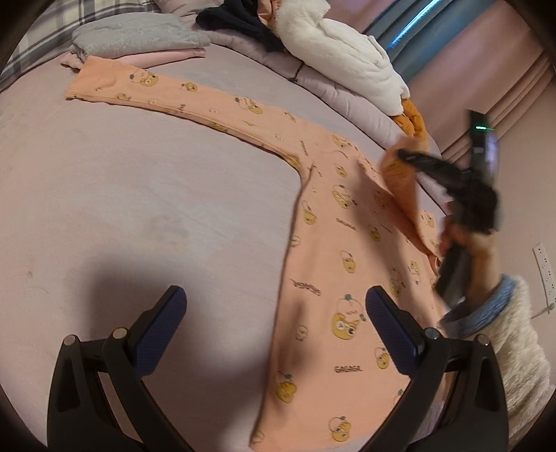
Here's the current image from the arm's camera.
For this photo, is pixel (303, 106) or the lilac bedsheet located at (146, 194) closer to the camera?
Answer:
That would be the lilac bedsheet located at (146, 194).
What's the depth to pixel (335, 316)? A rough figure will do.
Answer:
The depth is 7 inches.
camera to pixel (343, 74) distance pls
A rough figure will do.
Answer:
That's 16 inches.
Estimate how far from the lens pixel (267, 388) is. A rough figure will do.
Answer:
Somewhere near 4 inches.
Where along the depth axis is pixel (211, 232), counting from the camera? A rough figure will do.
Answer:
I'd say 6 inches.
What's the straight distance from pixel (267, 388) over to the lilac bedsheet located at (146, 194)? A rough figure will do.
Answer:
About 7 inches, straight-line.
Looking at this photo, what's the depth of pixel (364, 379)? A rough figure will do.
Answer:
Roughly 6 inches.
